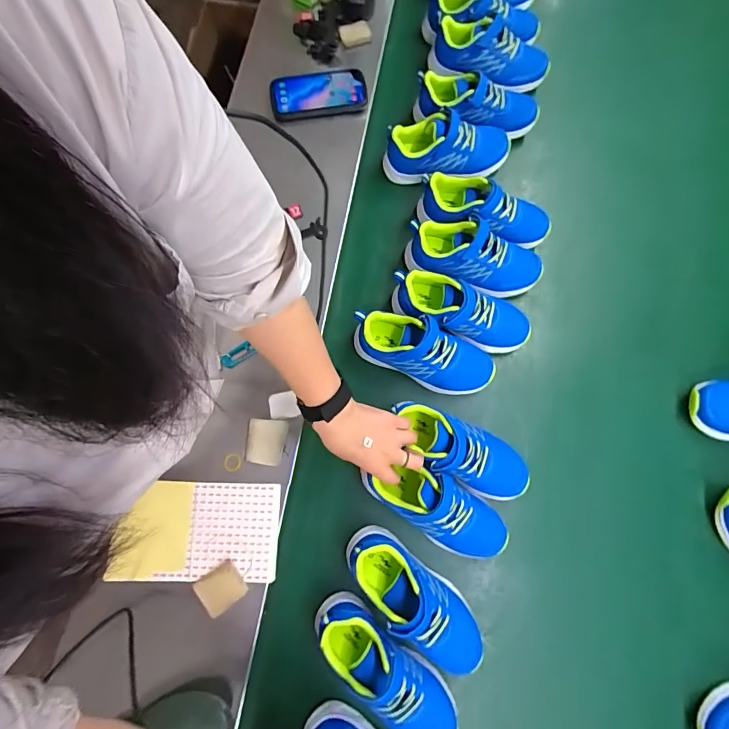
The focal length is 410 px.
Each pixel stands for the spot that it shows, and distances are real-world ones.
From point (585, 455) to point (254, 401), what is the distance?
56.0 cm

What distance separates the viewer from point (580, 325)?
0.649m

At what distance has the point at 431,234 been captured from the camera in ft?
2.046

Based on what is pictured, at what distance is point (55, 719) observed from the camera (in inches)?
11.40

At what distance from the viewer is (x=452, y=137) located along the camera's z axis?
0.626 metres

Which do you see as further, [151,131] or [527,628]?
[527,628]

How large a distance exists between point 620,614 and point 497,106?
0.790 metres

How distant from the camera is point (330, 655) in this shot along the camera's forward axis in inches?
18.63

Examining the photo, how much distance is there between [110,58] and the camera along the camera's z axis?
0.157m

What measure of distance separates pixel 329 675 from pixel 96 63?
2.060ft

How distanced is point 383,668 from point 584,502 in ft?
1.361

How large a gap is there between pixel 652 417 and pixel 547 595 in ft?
1.048

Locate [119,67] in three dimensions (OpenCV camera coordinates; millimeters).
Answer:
(-97, -117, 161)

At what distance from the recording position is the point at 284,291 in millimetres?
320

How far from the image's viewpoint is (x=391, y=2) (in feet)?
2.555

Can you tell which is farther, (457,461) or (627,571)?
(627,571)

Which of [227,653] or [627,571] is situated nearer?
[227,653]

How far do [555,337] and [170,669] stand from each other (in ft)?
2.360

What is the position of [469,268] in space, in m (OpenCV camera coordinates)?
(0.154, -0.142, 0.597)

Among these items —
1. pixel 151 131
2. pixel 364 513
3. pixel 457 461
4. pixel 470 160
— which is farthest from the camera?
pixel 470 160

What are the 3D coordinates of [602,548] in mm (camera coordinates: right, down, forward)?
(369, 286, 628)

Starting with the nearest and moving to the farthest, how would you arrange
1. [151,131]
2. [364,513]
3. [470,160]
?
[151,131]
[364,513]
[470,160]

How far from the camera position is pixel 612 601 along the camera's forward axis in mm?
594
